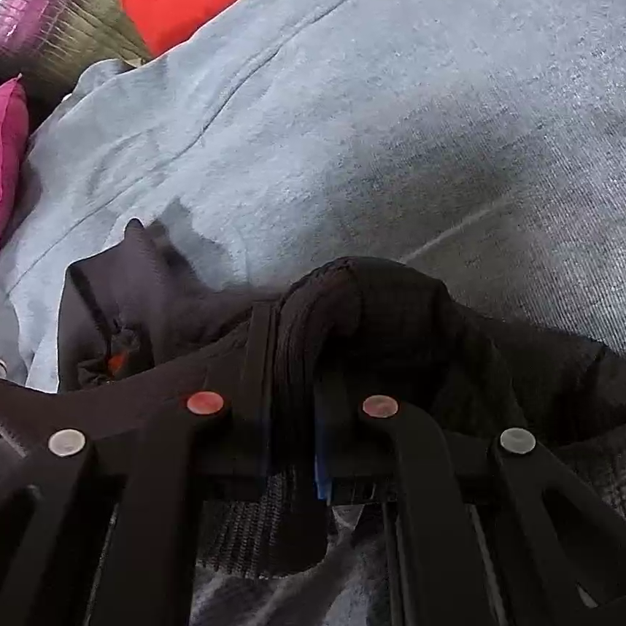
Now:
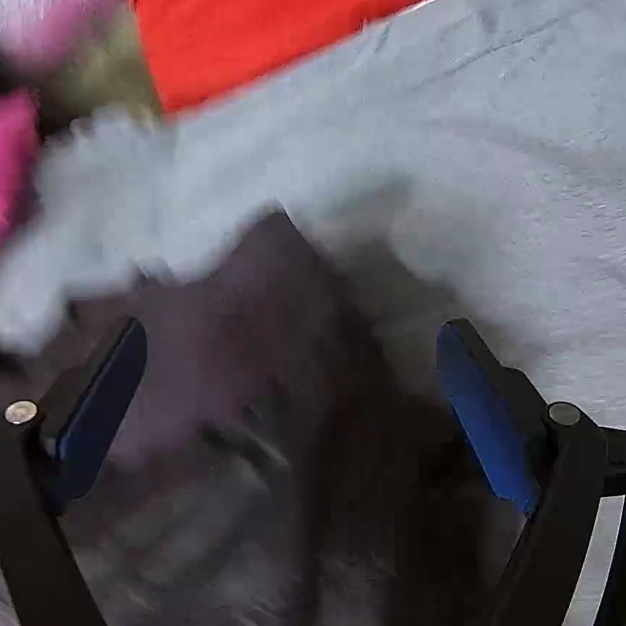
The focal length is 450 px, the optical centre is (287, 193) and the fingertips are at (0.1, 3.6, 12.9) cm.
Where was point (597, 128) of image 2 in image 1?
out of view
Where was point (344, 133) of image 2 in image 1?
[352, 15]
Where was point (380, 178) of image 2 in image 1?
[405, 52]
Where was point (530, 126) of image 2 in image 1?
out of view
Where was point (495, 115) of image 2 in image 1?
out of view
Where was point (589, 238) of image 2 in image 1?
out of view
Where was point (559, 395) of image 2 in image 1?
out of view
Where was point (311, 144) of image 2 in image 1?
[316, 35]
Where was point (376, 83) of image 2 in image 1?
out of view
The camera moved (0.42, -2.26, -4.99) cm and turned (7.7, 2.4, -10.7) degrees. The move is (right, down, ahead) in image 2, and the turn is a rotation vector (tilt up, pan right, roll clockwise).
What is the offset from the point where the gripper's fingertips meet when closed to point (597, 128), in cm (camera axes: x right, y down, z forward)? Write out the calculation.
Same point in image 1: out of view, so can't triangulate
Estimated depth ≈ 21.5 cm
Right of the camera ≈ 18.1 cm
Down from the camera ≈ -3.8 cm
From the fingertips = (right, down, depth) − fingertips = (18.1, -3.8, 21.5) − (0.1, 3.6, 12.9) = (18.0, -7.4, 8.6) cm
Between the fingers? no
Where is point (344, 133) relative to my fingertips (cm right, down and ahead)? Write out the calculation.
Same point in image 1: (352, 15)
Lens distortion: too large to triangulate
Estimated depth ≈ 33.4 cm
Right of the camera = (x − centre x) × depth ÷ focal length = (344 − 287) × 33.4 ÷ 450 = 4.2 cm
Down from the camera = (y − centre y) × depth ÷ focal length = (133 − 193) × 33.4 ÷ 450 = -4.5 cm
From the fingertips = (right, down, depth) − fingertips = (4.2, -4.5, 33.4) − (0.1, 3.6, 12.9) = (4.1, -8.1, 20.5) cm
Between the fingers? no
